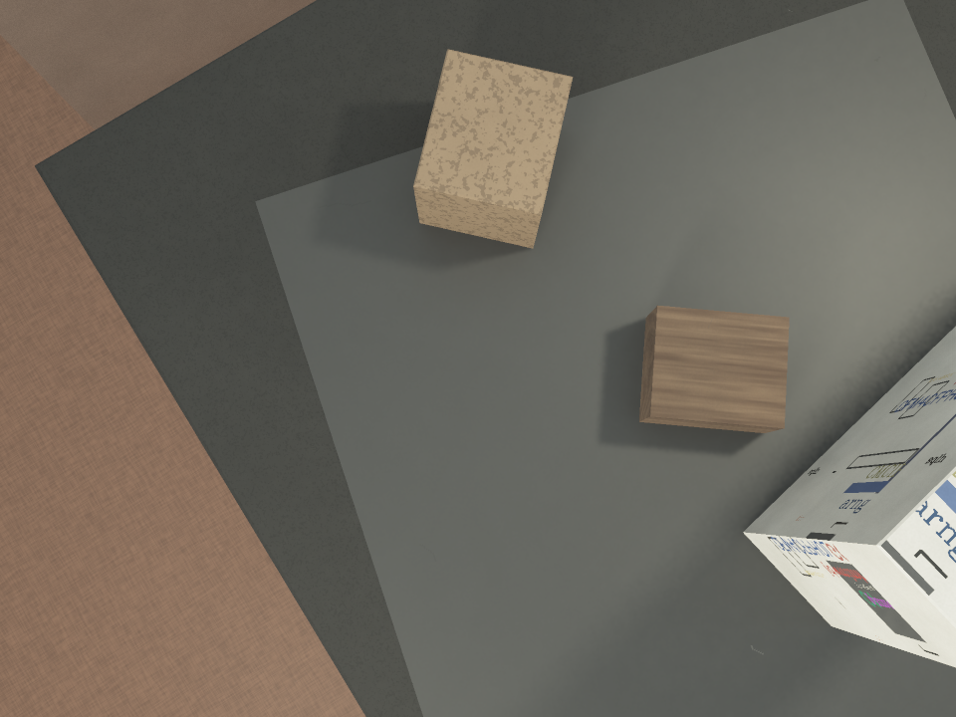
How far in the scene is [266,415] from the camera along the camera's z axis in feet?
1.613

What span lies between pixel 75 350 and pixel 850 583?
1.268 m

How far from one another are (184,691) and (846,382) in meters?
1.131

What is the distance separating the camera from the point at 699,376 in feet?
1.525

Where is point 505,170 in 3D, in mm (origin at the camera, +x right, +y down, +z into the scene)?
(12, -84, 448)

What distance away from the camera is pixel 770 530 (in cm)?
44.7

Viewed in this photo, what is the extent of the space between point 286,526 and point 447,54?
0.774ft

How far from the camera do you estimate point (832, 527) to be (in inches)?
14.95

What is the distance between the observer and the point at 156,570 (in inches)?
54.42

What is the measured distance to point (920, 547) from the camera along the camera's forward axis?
32.6 centimetres

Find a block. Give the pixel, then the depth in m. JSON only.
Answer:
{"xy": [714, 369], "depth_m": 0.466}

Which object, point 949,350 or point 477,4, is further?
point 477,4

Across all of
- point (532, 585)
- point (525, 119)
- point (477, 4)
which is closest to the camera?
point (525, 119)

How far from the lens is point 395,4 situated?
0.524 metres

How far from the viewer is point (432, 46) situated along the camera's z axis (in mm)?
520

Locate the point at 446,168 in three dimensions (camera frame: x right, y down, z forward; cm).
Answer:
(-1.4, -8.5, 44.8)

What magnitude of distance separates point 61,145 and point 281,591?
72.7 centimetres

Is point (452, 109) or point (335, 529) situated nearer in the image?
point (452, 109)
